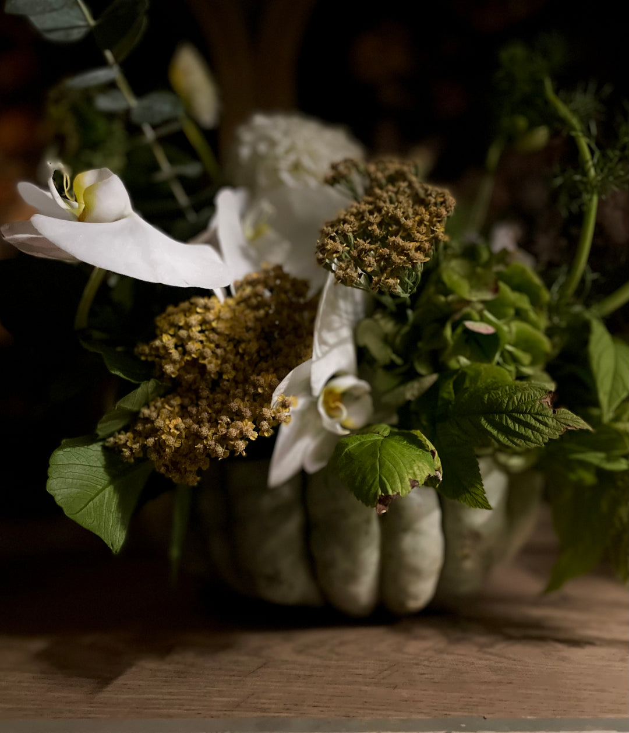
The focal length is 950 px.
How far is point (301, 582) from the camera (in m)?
0.467
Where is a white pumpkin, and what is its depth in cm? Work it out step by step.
Position in the image: (356, 539)
Endpoints: (201, 534), (523, 539)
Apparent size = sqrt((523 - 201)^2 + (539 - 534)^2) = 322 px
Actual size: about 15.7 cm
Distance from the camera = focal length * actual size / apparent size = 950 * 15.7 / 322 = 46.3 cm
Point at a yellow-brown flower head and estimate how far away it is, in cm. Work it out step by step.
Position in the image: (221, 374)
Endpoints: (154, 462), (293, 278)
Apparent size = sqrt((293 - 154)^2 + (462 - 278)^2) = 231 px
Actual size: about 9.8 cm
Distance from the camera = focal length * actual size / apparent size = 950 * 9.8 / 231 = 40.3 cm
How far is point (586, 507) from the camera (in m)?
0.468
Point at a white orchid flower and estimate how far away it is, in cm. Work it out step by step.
Position in the image: (323, 389)
Endpoints: (282, 483), (352, 288)
Apparent size = sqrt((352 - 282)^2 + (483 - 288)^2) = 207 px
Actual size: about 9.5 cm
Distance from the camera = focal length * actual size / apparent size = 950 * 9.5 / 207 = 43.6 cm
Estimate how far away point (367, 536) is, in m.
0.451
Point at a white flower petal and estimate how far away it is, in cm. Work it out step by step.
Position in the image: (136, 252)
Endpoints: (32, 224), (230, 275)
Apparent size = sqrt((230 - 32)^2 + (275 - 224)^2) = 204 px
Actual size: about 8.4 cm
Distance from the camera = focal length * actual size / apparent size = 950 * 8.4 / 204 = 39.1 cm
